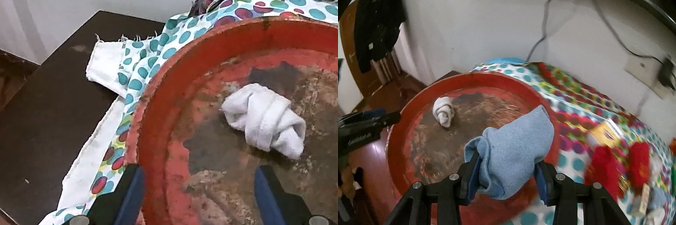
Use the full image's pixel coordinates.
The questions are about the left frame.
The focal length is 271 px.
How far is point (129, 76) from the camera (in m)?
0.454
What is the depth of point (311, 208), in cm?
18.5
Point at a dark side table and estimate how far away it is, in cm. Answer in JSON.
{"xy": [36, 119], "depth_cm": 41.0}
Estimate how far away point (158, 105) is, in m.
0.220
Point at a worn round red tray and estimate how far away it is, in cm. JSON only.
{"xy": [292, 31], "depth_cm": 29.0}
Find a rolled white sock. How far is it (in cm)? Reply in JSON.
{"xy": [265, 124], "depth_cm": 19.2}
